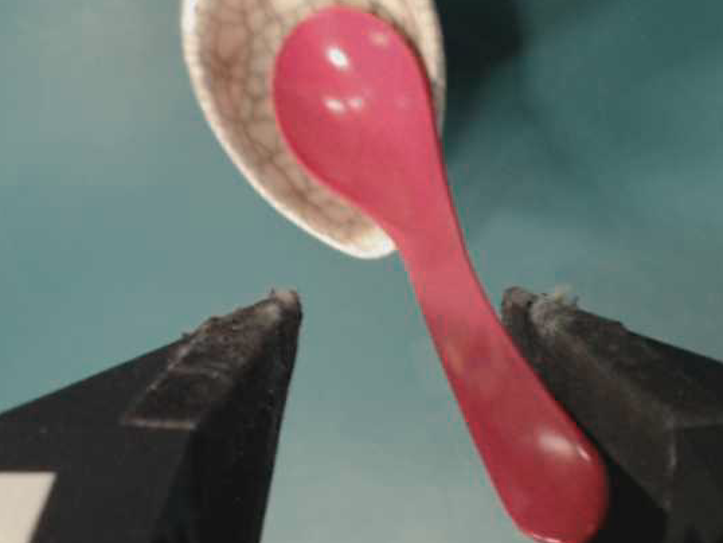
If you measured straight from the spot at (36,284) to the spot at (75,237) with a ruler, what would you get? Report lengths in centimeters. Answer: About 2.2 centimeters.
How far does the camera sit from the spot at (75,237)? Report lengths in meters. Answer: About 0.264 meters.
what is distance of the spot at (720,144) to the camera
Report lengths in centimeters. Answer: About 21.1 centimeters.
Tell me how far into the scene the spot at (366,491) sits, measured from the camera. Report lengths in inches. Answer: About 10.0 inches.
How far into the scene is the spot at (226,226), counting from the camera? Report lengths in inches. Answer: About 9.8 inches.
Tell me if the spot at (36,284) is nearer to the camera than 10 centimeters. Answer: Nope.
